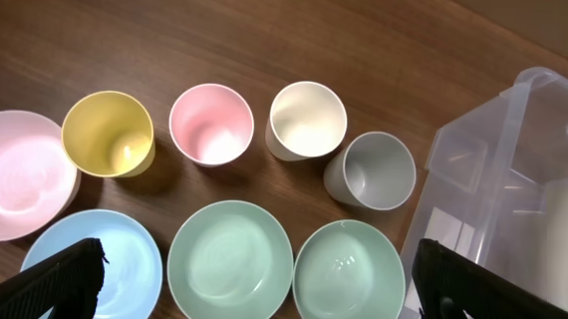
To keep the yellow cup in view, which half of the photo should you cover, the left or right?
A) left
B) right
B
If a tool sits on the right side of the yellow cup in the camera's view and pushes it sideways, will the yellow cup move away from the gripper?
A) yes
B) no
A
